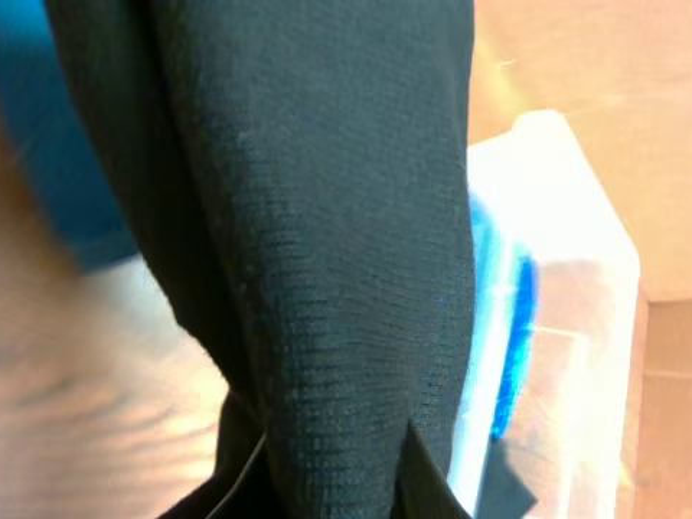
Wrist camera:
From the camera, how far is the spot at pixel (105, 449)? 9.7 inches
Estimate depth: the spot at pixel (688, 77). 22.9 inches
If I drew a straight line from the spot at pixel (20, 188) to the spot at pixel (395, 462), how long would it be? 9.1 inches
